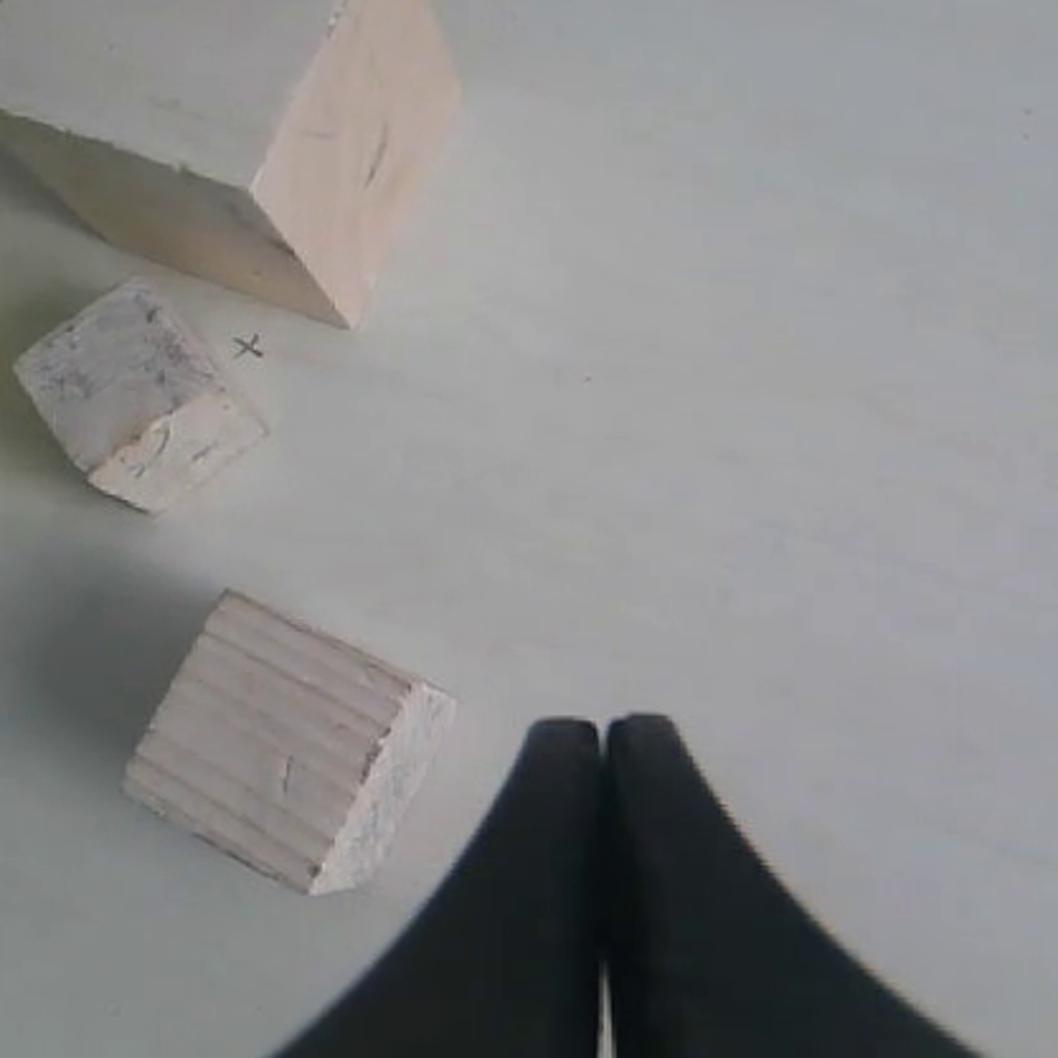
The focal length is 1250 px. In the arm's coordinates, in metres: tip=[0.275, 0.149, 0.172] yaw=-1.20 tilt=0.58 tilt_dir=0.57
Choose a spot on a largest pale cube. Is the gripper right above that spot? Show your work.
Largest pale cube: at (214, 95)
Where the gripper would land: (676, 763)
Offset right in the image: about -0.101 m
Offset up in the image: about 0.144 m
Image right, in the arm's axes = (cos(yaw), sin(yaw)) = (cos(-1.20), sin(-1.20)) = (0.362, -0.932)
Image up, in the arm's axes = (-sin(yaw), cos(yaw)) = (0.932, 0.362)
Move = offset right * image right + offset up * image up = -0.101 * (0.362, -0.932) + 0.144 * (0.932, 0.362) = (0.098, 0.146) m
Target = tip + move = (0.275, 0.149) + (0.098, 0.146) = (0.373, 0.295) m
Distance to move = sqrt(0.098^2 + 0.146^2) = 0.176 m
Lined up (within 0.02 m)? 0.176 >= 0.02, so no
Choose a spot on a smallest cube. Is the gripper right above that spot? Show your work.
Smallest cube: at (143, 394)
Where the gripper would land: (676, 763)
Offset right in the image: about -0.129 m
Offset up in the image: about 0.087 m
Image right, in the arm's axes = (cos(yaw), sin(yaw)) = (cos(-1.20), sin(-1.20)) = (0.362, -0.932)
Image up, in the arm's axes = (-sin(yaw), cos(yaw)) = (0.932, 0.362)
Move = offset right * image right + offset up * image up = -0.129 * (0.362, -0.932) + 0.087 * (0.932, 0.362) = (0.034, 0.152) m
Target = tip + move = (0.275, 0.149) + (0.034, 0.152) = (0.309, 0.301) m
Distance to move = sqrt(0.034^2 + 0.152^2) = 0.156 m
Lined up (within 0.02 m)? 0.156 >= 0.02, so no
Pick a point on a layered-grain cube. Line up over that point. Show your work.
Layered-grain cube: at (290, 744)
Where the gripper would land: (676, 763)
Offset right in the image: about -0.082 m
Offset up in the image: about 0.004 m
Image right, in the arm's axes = (cos(yaw), sin(yaw)) = (cos(-1.20), sin(-1.20)) = (0.362, -0.932)
Image up, in the arm's axes = (-sin(yaw), cos(yaw)) = (0.932, 0.362)
Move = offset right * image right + offset up * image up = -0.082 * (0.362, -0.932) + 0.004 * (0.932, 0.362) = (-0.026, 0.078) m
Target = tip + move = (0.275, 0.149) + (-0.026, 0.078) = (0.249, 0.227) m
Distance to move = sqrt((-0.026)^2 + 0.078^2) = 0.082 m
Already lined up (within 0.02 m)? 0.082 >= 0.02, so no
